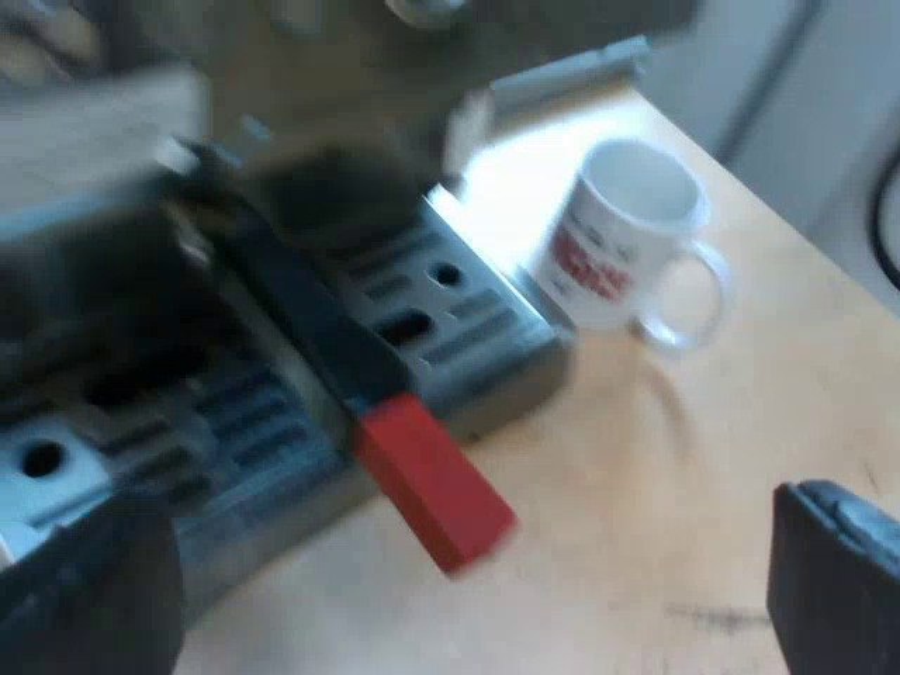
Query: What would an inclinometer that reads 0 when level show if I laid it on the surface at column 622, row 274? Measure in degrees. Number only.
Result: 78
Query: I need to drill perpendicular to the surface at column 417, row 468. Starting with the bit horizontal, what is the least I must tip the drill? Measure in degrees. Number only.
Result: 87
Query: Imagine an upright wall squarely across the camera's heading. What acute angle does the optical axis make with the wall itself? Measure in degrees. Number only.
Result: 41
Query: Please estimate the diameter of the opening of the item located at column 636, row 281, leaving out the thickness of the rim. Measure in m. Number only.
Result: 0.069
